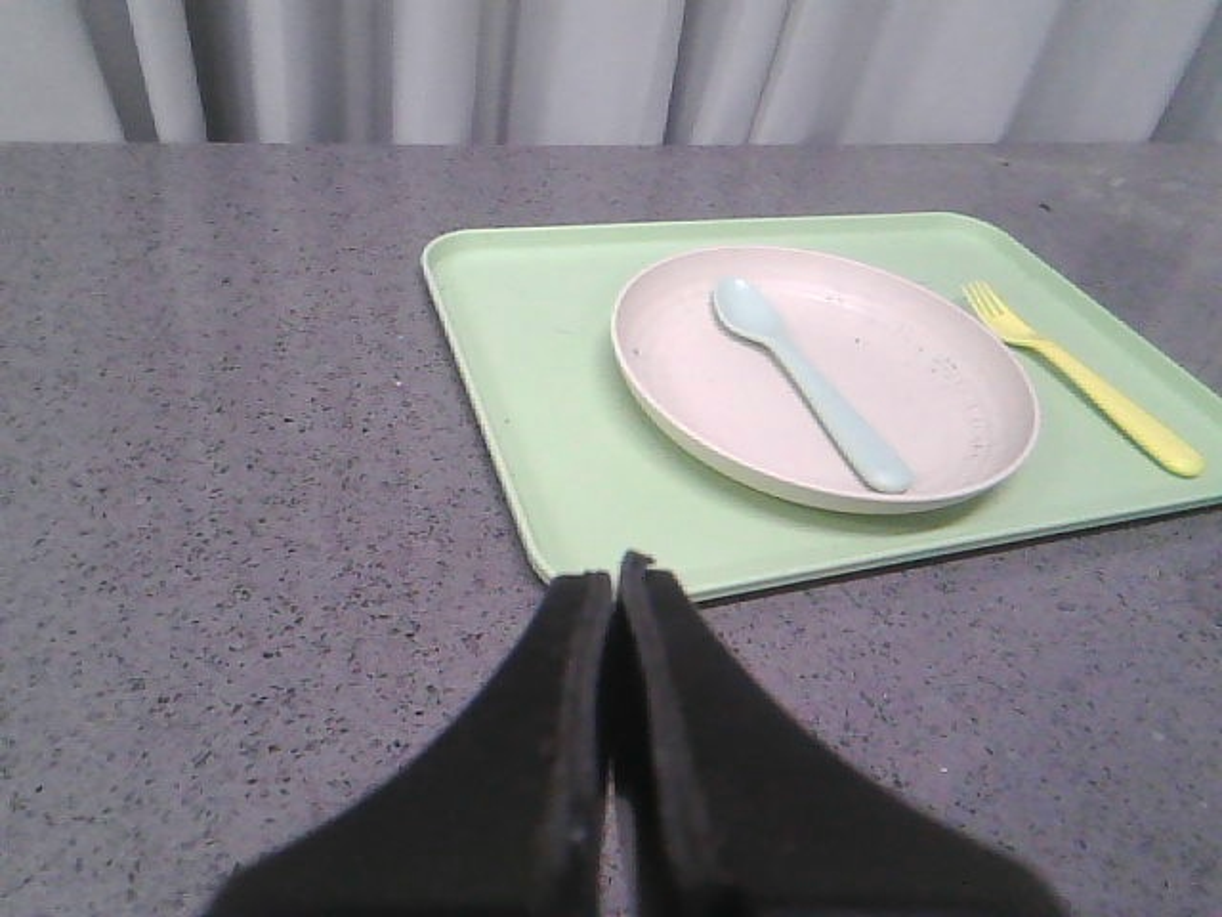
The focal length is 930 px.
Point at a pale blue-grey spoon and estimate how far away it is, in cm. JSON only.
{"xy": [814, 383], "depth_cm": 44.1}
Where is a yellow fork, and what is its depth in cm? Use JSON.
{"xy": [1087, 379], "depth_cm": 48.4}
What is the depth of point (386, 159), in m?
0.592
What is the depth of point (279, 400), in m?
0.398
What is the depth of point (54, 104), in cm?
53.7
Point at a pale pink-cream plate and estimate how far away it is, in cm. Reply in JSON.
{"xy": [957, 390], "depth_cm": 46.0}
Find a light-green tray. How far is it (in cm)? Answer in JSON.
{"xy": [556, 402], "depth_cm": 42.1}
